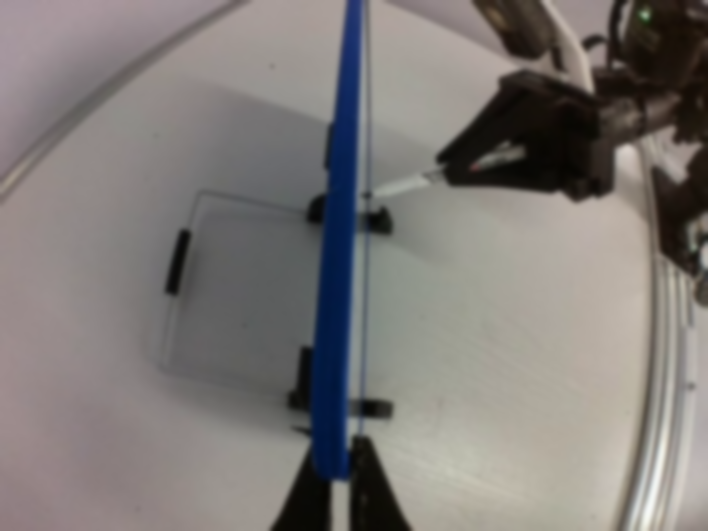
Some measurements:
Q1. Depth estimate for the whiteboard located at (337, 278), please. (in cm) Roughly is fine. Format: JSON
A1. {"answer_cm": 6}

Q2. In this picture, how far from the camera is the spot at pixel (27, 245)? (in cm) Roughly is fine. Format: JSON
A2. {"answer_cm": 27}

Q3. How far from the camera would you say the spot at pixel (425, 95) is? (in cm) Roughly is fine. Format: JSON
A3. {"answer_cm": 44}

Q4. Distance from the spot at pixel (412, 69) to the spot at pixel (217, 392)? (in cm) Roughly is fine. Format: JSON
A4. {"answer_cm": 46}

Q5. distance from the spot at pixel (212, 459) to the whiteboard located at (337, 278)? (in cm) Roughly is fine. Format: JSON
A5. {"answer_cm": 24}

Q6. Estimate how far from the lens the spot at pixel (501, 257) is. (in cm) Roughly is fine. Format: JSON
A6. {"answer_cm": 35}

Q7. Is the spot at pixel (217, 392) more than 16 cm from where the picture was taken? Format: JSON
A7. {"answer": true}

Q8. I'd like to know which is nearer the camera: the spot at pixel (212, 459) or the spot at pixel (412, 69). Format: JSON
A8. {"answer": "spot at pixel (212, 459)"}

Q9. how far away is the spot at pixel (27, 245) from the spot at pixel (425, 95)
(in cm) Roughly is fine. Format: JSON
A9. {"answer_cm": 48}

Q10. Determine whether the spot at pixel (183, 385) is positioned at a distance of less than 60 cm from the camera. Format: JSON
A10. {"answer": true}

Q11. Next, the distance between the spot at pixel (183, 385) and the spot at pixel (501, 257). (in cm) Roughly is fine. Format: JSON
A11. {"answer_cm": 31}

